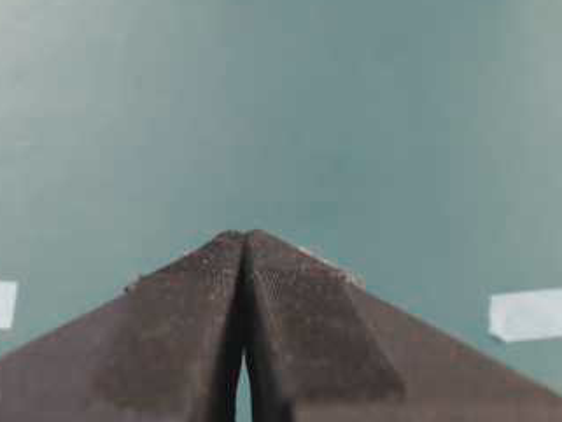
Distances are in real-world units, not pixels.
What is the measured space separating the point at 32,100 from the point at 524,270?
18.0 centimetres

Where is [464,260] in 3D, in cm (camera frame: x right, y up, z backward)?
(5.9, -1.6, -36.1)

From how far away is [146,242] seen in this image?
353 mm

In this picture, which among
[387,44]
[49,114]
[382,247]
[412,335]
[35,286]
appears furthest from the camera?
[387,44]

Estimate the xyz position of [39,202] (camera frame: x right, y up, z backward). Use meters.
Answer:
(-0.079, 0.003, -0.360)

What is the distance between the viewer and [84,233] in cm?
35.3

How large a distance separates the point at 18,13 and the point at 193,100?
0.277ft

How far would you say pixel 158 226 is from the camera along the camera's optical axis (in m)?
0.358

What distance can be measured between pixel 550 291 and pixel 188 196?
120 mm

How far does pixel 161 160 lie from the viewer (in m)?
0.380

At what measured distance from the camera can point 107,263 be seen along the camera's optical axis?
345 mm

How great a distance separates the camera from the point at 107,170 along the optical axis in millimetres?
374

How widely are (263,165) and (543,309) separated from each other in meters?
0.104

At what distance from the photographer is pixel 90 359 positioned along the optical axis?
0.095 meters

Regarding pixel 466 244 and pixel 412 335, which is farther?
pixel 466 244

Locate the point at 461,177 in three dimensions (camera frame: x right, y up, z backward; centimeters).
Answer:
(6.2, 1.1, -38.8)

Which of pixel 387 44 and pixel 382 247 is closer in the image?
pixel 382 247

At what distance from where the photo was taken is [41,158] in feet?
1.230

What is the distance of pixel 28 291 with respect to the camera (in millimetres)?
334

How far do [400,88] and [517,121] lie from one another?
4.4cm

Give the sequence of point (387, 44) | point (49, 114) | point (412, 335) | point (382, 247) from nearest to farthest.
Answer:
point (412, 335)
point (382, 247)
point (49, 114)
point (387, 44)

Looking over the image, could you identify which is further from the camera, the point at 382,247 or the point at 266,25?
the point at 266,25
